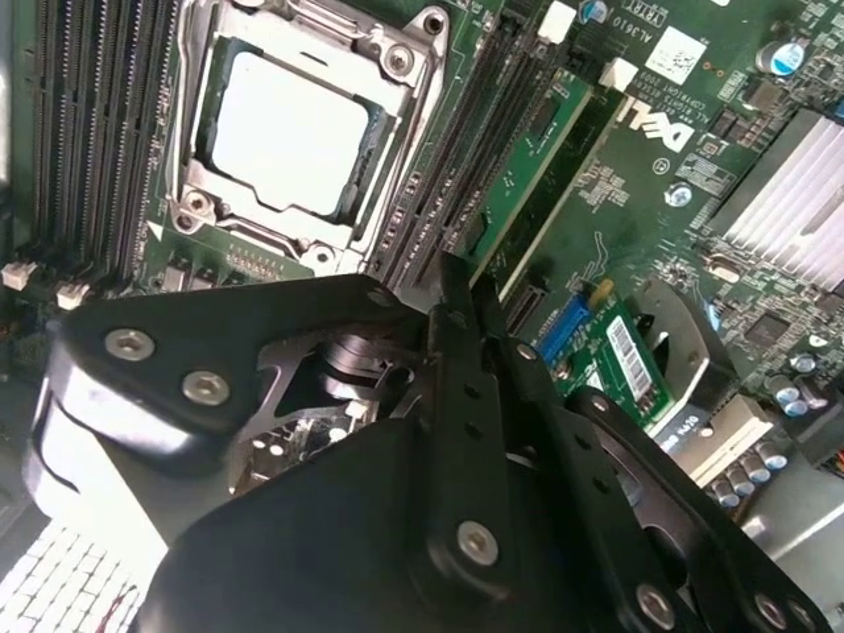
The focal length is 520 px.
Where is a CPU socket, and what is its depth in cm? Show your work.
Location: (297, 137)
Edges: (177, 128), (419, 143)
Size in the image = √((419 − 177)² + (143 − 128)²) = 242 px
Real size ≈ 7.9 cm
Distance = focal length × real size / size in the image = 520 × 7.9 / 242 = 17.0 cm
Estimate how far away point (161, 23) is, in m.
0.154
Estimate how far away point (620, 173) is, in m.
0.168
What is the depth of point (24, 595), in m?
0.375
